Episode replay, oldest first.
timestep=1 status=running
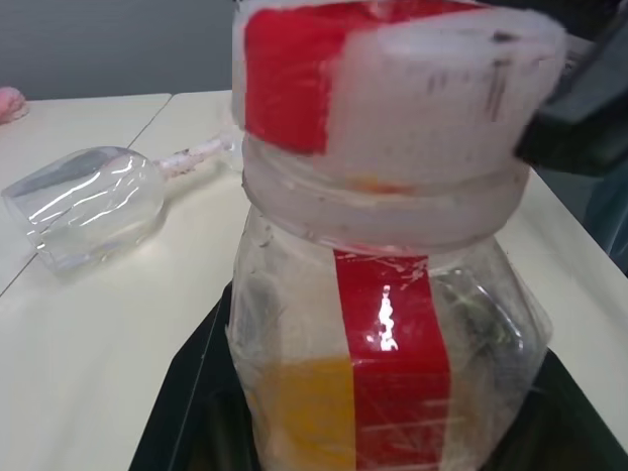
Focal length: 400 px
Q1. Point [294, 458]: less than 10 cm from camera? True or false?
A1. True.

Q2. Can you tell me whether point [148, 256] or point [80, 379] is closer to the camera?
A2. Point [80, 379].

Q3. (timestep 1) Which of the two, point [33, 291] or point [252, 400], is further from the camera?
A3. Point [33, 291].

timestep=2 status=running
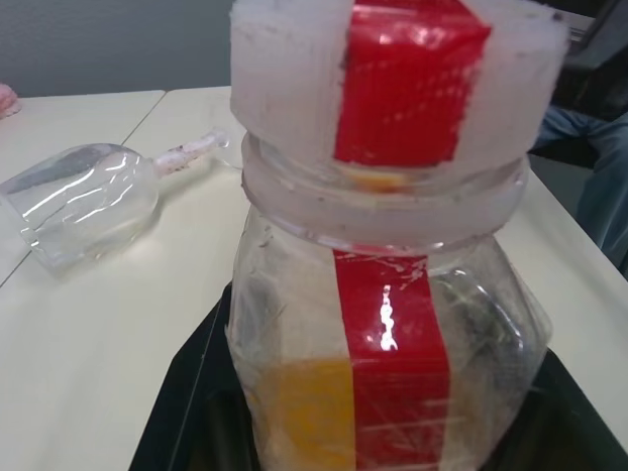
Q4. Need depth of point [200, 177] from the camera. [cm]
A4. 34.5 cm.

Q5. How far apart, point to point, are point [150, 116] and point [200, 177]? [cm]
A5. 18.0 cm.

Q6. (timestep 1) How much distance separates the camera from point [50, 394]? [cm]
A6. 19.5 cm.

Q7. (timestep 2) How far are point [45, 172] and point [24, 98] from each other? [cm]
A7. 43.5 cm.

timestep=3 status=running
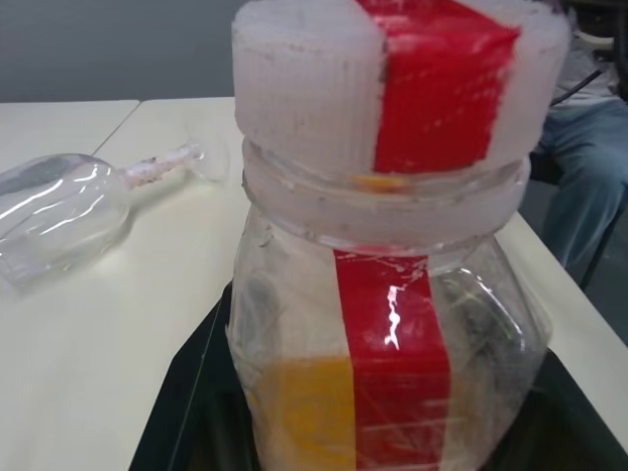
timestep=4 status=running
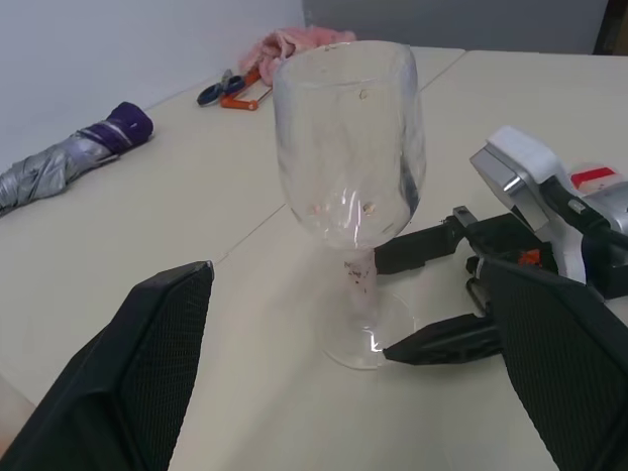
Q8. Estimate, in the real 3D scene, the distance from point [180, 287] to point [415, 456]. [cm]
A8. 17.8 cm.

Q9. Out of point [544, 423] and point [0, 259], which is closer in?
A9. Point [544, 423].

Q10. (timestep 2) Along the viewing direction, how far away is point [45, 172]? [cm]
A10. 24.7 cm.

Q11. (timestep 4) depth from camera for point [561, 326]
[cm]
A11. 7.0 cm.

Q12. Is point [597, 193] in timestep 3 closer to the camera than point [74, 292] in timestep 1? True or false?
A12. False.

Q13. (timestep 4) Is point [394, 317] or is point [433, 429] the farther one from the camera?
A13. Point [394, 317].

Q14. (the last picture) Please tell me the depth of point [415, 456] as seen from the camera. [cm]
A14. 20.1 cm.

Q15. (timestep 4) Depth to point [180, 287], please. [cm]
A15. 8.0 cm.

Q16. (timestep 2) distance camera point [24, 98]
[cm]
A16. 56.8 cm.

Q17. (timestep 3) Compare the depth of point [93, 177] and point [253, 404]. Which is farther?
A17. Point [93, 177].

